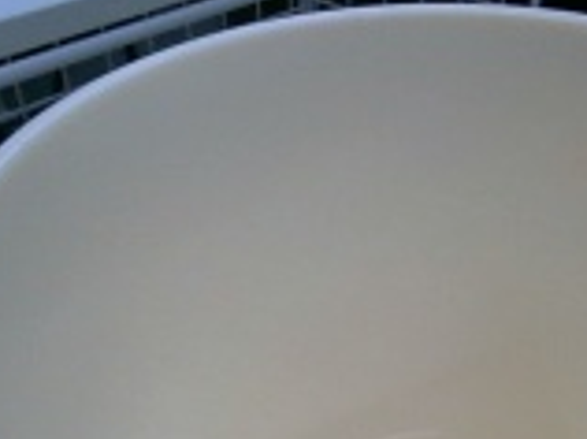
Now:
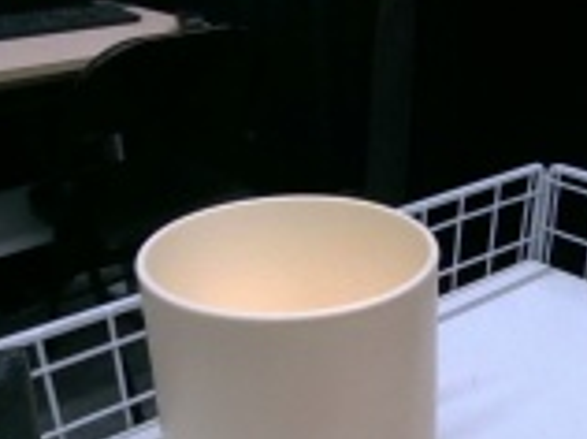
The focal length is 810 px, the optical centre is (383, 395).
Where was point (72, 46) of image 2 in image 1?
out of view
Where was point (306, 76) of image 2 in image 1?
out of view
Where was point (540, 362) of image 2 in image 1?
out of view
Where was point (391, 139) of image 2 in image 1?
out of view
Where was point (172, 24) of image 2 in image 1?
out of view
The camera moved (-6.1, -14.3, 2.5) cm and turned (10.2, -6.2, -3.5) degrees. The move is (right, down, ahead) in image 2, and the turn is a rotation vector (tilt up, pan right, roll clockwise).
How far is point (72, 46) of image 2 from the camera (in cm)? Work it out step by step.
Same point in image 1: out of view, so can't triangulate
Depth: about 155.9 cm
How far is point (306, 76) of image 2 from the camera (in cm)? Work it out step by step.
Same point in image 1: out of view, so can't triangulate
Depth: about 174.9 cm
